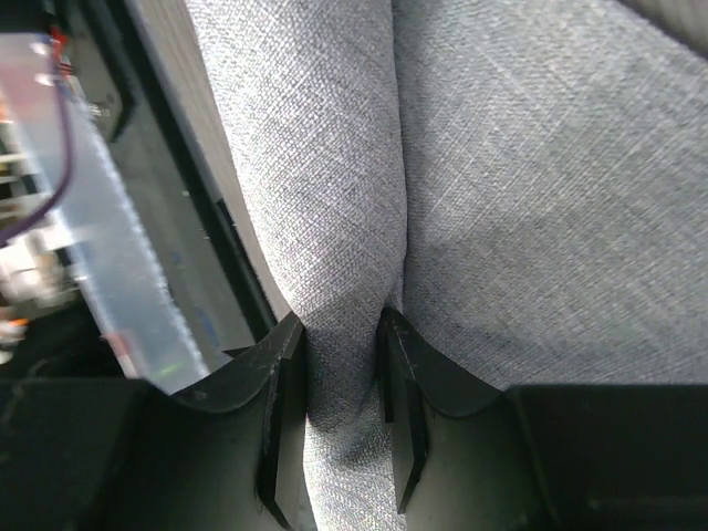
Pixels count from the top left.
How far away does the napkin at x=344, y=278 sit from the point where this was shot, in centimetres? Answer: 11.2cm
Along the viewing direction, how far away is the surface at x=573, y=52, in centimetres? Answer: 8.3cm
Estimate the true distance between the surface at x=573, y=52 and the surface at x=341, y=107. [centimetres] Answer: 4.8cm
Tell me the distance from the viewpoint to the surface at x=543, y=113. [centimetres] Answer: 9.2cm
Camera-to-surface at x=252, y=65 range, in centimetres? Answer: 9.6cm
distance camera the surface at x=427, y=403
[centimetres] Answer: 6.8cm
